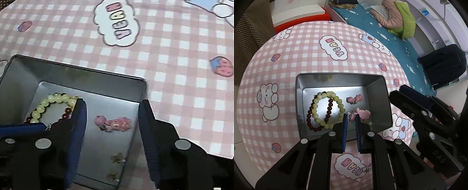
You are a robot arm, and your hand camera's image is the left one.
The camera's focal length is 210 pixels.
the spot at pixel column 183, row 109 vs the spot at pixel column 157, row 146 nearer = the spot at pixel column 157, row 146
which nearer the spot at pixel column 29, row 111 or the spot at pixel column 159, row 147 = the spot at pixel column 159, row 147
the pink checked desk @ column 179, row 70 distance from lens = 23.3 cm
depth at the spot at pixel column 167, row 173 = 7.4 cm
the spot at pixel column 224, row 124–the pink checked desk @ column 179, row 70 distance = 8.2 cm
the spot at pixel column 224, row 124 depth (from camera) = 20.1 cm
sensor-to-spot at pixel column 58, row 173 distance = 7.3 cm
